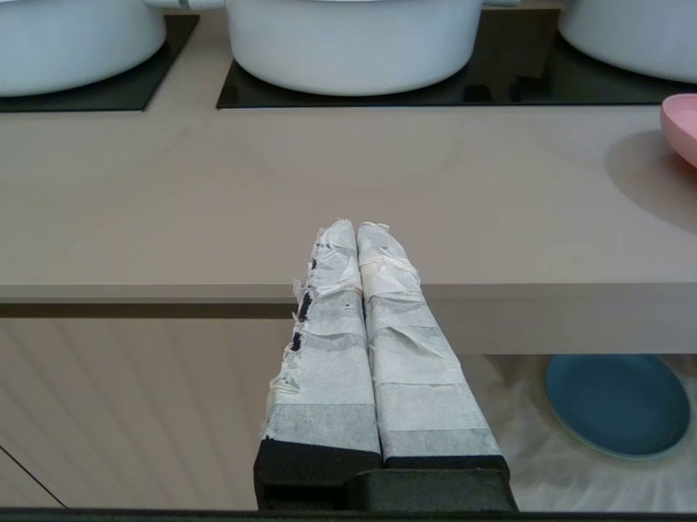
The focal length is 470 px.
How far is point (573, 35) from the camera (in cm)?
52.1
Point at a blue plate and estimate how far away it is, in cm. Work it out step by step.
Location: (617, 406)
Opposite edges: (550, 407), (690, 407)
Apparent span = 690 - 550 = 140 px
Actual span: about 18.9 cm
Depth = focal length * actual span / apparent span = 470 * 18.9 / 140 = 63.5 cm
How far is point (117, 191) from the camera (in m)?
0.379
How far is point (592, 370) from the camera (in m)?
0.693
